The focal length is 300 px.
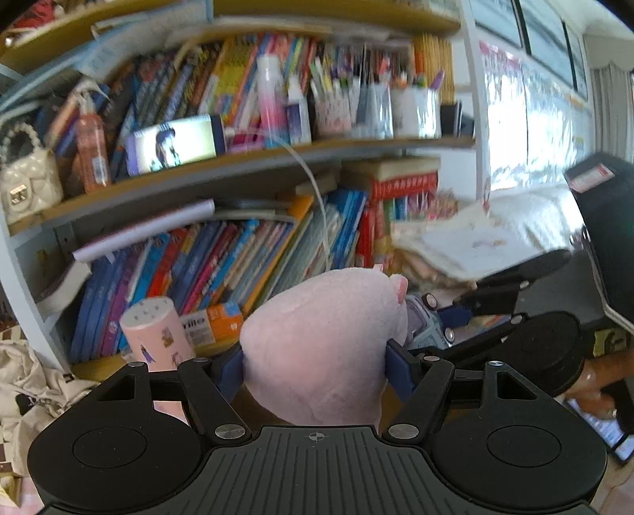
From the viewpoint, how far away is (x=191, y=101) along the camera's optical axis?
1.281 feet

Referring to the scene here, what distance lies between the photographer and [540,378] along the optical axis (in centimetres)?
9.0

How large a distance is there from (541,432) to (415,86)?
0.58 metres

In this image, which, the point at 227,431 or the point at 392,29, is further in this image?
the point at 392,29

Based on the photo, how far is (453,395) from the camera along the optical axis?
8.4 cm

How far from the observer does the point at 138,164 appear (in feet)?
1.19

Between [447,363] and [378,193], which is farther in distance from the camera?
[378,193]

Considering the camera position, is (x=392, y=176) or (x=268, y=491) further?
(x=392, y=176)

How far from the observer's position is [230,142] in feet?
1.40

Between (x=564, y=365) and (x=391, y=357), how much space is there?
78 mm

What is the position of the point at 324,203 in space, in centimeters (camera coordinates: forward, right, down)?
(57.4, 1.2, -13.7)

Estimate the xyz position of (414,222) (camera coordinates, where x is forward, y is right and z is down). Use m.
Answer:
(0.629, 0.214, -0.113)

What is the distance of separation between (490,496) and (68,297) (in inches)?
21.04

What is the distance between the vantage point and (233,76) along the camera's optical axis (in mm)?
400

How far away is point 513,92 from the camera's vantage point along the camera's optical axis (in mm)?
1035

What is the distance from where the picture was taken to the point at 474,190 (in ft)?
2.15

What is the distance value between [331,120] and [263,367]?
45.3cm

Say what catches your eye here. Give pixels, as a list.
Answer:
- white handbag [24,185]
